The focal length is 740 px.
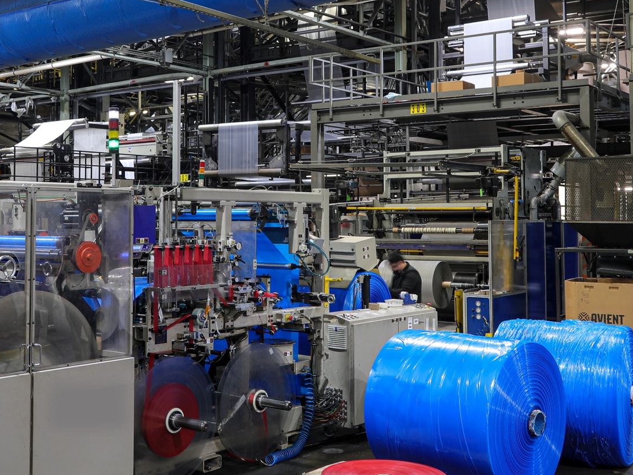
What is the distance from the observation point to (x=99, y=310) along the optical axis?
199 inches

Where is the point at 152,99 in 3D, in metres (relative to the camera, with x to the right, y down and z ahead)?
(-4.69, -4.00, 22.14)

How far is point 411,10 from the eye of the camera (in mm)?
15711

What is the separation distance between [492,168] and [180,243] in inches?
260

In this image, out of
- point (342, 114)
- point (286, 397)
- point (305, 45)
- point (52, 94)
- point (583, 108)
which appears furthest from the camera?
point (52, 94)

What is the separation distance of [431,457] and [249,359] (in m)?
1.78

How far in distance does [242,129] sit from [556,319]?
6.47 meters

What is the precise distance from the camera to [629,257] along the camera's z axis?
34.8 feet

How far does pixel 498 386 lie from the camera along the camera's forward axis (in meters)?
4.39

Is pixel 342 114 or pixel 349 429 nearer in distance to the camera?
pixel 349 429

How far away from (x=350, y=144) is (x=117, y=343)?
12.2m

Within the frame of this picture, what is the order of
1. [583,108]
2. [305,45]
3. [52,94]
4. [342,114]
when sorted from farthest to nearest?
[52,94], [305,45], [342,114], [583,108]

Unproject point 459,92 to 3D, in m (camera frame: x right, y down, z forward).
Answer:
(2.19, -2.22, 11.22)

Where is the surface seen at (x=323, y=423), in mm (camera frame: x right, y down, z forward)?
(68, 1588, 6375)

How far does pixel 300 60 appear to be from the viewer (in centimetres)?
1514

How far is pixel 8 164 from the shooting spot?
15.5 m

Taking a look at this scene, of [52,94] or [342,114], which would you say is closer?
[342,114]

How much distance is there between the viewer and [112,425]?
4984mm

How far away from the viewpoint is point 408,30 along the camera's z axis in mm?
15974

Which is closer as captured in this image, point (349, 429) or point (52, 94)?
point (349, 429)

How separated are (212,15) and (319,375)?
3.94 metres

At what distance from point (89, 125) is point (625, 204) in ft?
28.0

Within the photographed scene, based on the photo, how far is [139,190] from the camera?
5730mm
